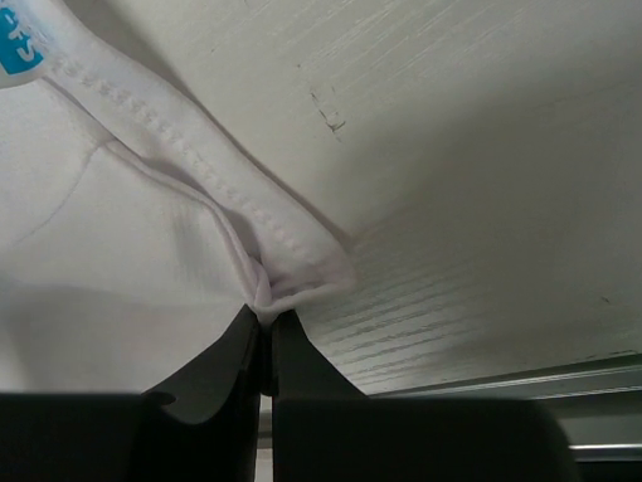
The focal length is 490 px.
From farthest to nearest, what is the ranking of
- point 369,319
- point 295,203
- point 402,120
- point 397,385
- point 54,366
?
point 54,366 > point 397,385 > point 369,319 > point 295,203 > point 402,120

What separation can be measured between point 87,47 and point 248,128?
0.04m

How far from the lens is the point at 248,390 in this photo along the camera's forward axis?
7.8 cm

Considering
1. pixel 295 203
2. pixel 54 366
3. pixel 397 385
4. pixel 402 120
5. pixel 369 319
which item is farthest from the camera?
pixel 54 366

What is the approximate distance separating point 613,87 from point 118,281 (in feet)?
0.46

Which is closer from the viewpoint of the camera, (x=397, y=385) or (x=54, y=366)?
(x=397, y=385)

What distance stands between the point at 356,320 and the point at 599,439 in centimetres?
8.8

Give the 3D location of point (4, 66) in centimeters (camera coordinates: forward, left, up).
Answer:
(9.9, 6.6, 3.7)

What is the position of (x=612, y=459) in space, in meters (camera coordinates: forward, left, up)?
(0.159, -0.093, -0.070)

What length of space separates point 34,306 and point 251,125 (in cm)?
13.7

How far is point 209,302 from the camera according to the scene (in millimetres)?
148

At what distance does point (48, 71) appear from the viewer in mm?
104

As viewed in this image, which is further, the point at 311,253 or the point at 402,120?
the point at 311,253

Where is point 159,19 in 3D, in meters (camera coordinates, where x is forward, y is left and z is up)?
(0.090, 0.030, 0.041)

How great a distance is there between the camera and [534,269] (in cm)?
11.1

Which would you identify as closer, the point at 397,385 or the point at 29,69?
the point at 29,69

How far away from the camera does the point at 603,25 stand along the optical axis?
0.243ft

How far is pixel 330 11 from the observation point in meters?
0.08

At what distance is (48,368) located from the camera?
0.731 ft

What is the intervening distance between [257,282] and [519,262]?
0.215ft

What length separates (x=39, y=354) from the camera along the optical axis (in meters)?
0.21

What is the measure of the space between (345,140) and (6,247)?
13.1cm

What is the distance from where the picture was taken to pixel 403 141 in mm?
96
